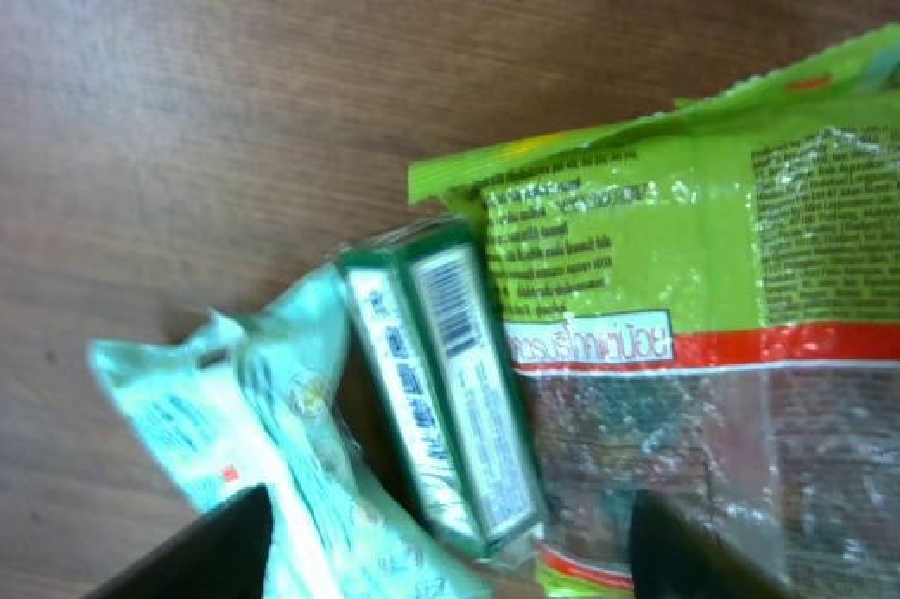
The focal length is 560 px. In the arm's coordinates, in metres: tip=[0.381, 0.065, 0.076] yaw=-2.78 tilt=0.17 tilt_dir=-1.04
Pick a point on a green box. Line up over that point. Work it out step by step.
Green box: at (425, 318)
Going straight down, the gripper lands at: (456, 389)
Error right in the image: about -0.008 m
Error up in the image: about 0.020 m
Image right, in the arm's axes = (cos(yaw), sin(yaw)) = (cos(-2.78), sin(-2.78)) = (-0.935, -0.354)
Image up, in the arm's axes = (-sin(yaw), cos(yaw)) = (0.354, -0.935)
Move = error right * image right + error up * image up = -0.008 * (-0.935, -0.354) + 0.020 * (0.354, -0.935) = (0.015, -0.016) m
Goal = tip + move = (0.381, 0.065) + (0.015, -0.016) = (0.396, 0.049) m
Length of the move = sqrt(0.015^2 + (-0.016)^2) = 0.022 m
Lined up to begin with (within 0.02 m)? 0.022 >= 0.02, so no
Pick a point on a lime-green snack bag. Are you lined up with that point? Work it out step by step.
Lime-green snack bag: at (743, 242)
Going straight down, the gripper lands at: (456, 389)
Error right in the image: about 0.061 m
Error up in the image: about 0.042 m
Image right, in the arm's axes = (cos(yaw), sin(yaw)) = (cos(-2.78), sin(-2.78)) = (-0.935, -0.354)
Image up, in the arm's axes = (-sin(yaw), cos(yaw)) = (0.354, -0.935)
Move = error right * image right + error up * image up = 0.061 * (-0.935, -0.354) + 0.042 * (0.354, -0.935) = (-0.042, -0.061) m
Goal = tip + move = (0.381, 0.065) + (-0.042, -0.061) = (0.339, 0.004) m
Length of the move = sqrt((-0.042)^2 + (-0.061)^2) = 0.074 m
Lined up (within 0.02 m)? 0.074 >= 0.02, so no
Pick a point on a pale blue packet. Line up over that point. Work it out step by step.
Pale blue packet: at (221, 397)
Going straight down, the gripper lands at: (456, 389)
Error right in the image: about -0.063 m
Error up in the image: about -0.003 m
Image right, in the arm's axes = (cos(yaw), sin(yaw)) = (cos(-2.78), sin(-2.78)) = (-0.935, -0.354)
Image up, in the arm's axes = (-sin(yaw), cos(yaw)) = (0.354, -0.935)
Move = error right * image right + error up * image up = -0.063 * (-0.935, -0.354) + (-0.003) * (0.354, -0.935) = (0.058, 0.025) m
Goal = tip + move = (0.381, 0.065) + (0.058, 0.025) = (0.439, 0.090) m
Length of the move = sqrt(0.058^2 + 0.025^2) = 0.063 m
Lined up to begin with (within 0.02 m)? 0.063 >= 0.02, so no
